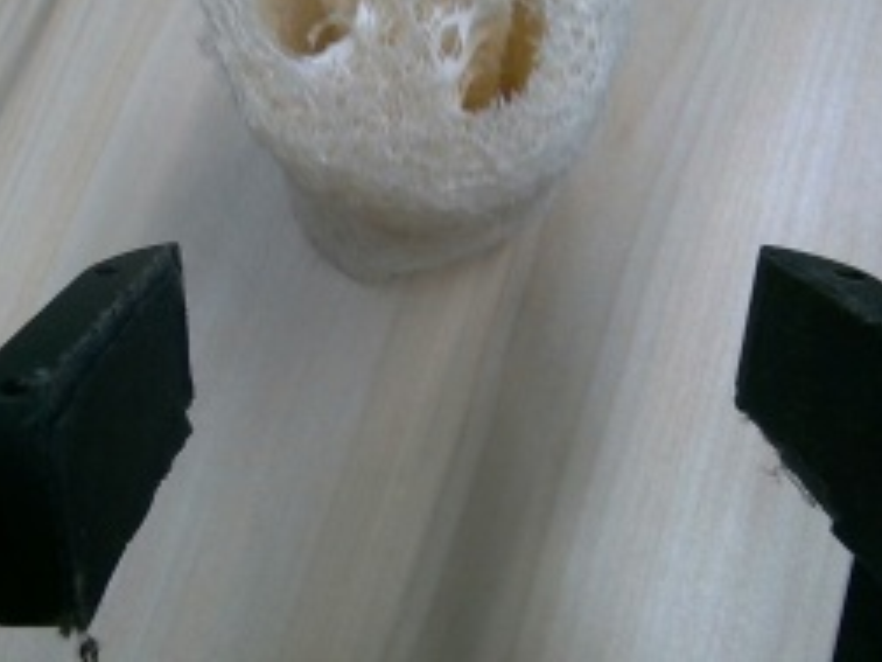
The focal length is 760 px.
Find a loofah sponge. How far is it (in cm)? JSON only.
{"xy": [418, 5], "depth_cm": 10.5}
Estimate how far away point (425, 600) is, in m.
0.160
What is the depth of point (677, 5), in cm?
18.6
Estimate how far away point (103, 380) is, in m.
0.075
